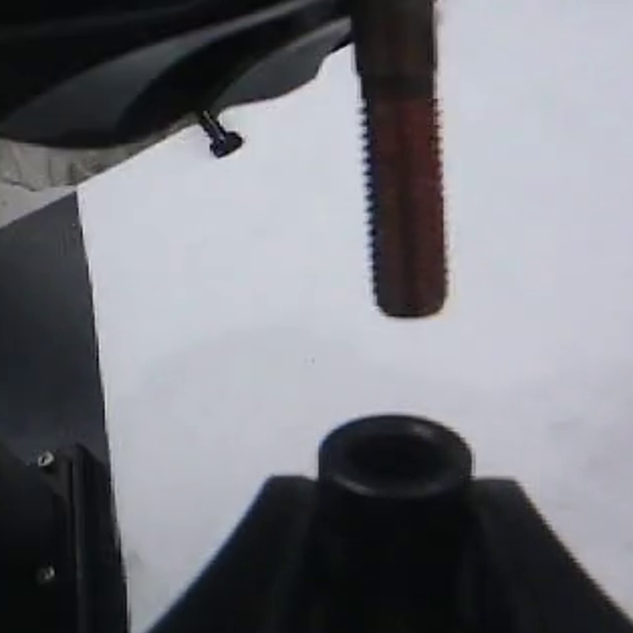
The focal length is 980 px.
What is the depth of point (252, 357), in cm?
51.3
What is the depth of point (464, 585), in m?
0.11
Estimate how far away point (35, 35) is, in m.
0.13
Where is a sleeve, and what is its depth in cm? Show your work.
Pixel: (394, 595)
Opposite edges: (328, 576), (463, 582)
Span in the image = √((463 − 328)² + (582 − 576)²) = 135 px
Physical span ≈ 1.5 cm
Distance from the camera = focal length × physical span / span in the image = 980 × 1.5 / 135 = 10.9 cm
